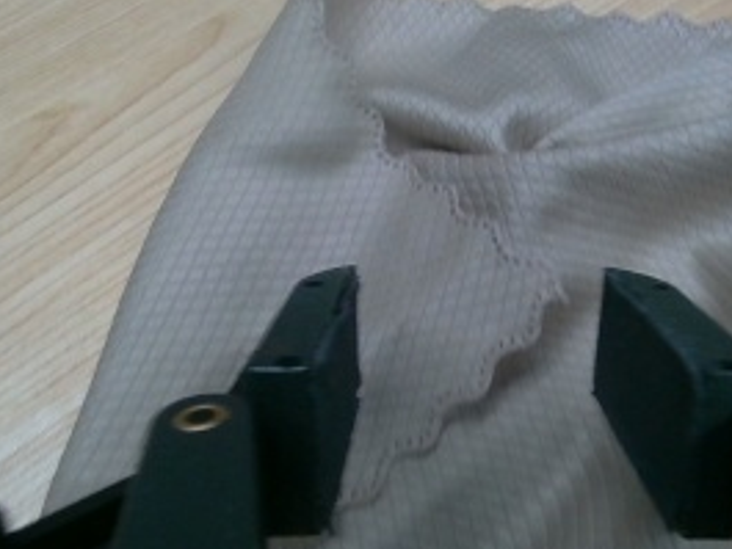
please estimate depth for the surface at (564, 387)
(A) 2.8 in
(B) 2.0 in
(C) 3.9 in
C
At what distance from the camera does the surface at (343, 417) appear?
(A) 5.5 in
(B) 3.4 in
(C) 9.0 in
B
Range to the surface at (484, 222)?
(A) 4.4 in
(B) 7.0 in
A
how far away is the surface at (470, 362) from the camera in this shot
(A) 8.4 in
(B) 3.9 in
B
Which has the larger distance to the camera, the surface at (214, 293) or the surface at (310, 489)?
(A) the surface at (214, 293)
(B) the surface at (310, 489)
A
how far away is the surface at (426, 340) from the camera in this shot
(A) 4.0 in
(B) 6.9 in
A
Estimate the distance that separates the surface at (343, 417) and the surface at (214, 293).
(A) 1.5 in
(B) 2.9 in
A
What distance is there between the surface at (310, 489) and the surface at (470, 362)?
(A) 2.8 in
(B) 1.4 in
B
